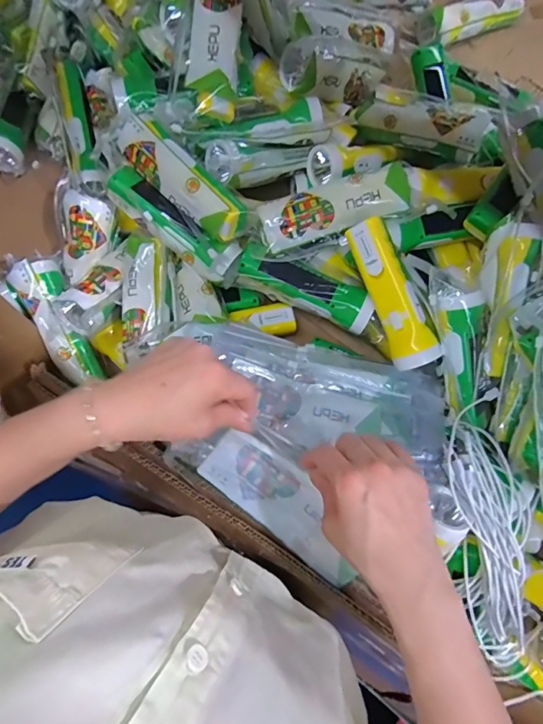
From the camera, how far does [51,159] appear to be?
24.53 inches

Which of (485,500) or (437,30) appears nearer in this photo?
(485,500)

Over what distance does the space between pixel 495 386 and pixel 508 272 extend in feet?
0.406

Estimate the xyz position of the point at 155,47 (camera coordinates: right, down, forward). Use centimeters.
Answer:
(-14.2, -38.4, 51.9)

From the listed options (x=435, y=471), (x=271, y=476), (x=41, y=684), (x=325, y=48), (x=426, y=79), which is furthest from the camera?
(x=426, y=79)

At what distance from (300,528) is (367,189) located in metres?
0.361

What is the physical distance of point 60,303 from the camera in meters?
0.470

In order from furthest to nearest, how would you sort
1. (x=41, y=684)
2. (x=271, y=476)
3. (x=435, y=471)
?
(x=435, y=471) > (x=271, y=476) > (x=41, y=684)

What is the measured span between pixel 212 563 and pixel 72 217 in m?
0.435

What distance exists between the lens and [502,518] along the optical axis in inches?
16.07

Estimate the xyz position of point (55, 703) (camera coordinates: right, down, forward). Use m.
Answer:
(-0.085, 0.134, 0.167)

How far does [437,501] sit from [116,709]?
323mm

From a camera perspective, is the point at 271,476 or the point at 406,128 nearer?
the point at 271,476

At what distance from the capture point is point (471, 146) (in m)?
0.503

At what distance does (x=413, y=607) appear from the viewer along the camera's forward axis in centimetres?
26.9

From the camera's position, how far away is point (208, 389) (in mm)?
300

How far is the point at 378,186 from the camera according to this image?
0.469 metres

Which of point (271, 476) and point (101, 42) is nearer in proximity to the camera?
point (271, 476)

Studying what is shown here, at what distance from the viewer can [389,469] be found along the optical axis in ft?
1.001

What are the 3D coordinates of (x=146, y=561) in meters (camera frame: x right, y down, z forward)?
(-0.076, 0.121, 0.260)

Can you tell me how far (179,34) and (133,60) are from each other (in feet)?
0.263

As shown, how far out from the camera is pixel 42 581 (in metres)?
0.213

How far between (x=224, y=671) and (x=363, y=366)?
342 millimetres
